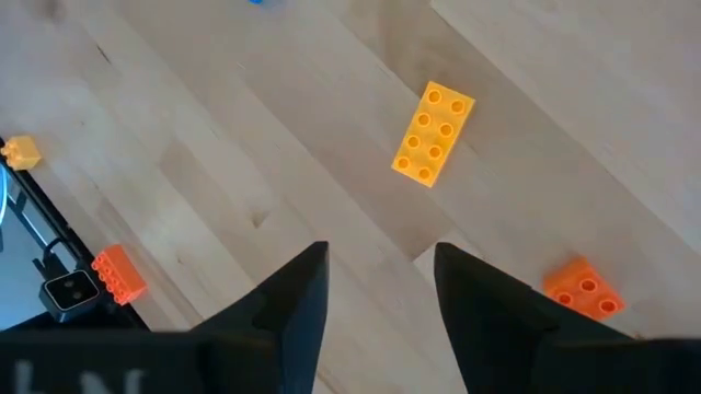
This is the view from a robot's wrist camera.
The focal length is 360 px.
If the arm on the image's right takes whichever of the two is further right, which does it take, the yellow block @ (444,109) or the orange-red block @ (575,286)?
the orange-red block
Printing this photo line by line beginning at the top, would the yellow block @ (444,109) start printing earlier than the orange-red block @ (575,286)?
yes
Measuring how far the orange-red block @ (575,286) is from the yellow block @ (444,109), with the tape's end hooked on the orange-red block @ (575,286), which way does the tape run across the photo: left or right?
left
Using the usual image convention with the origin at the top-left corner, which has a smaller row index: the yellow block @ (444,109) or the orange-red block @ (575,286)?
the yellow block
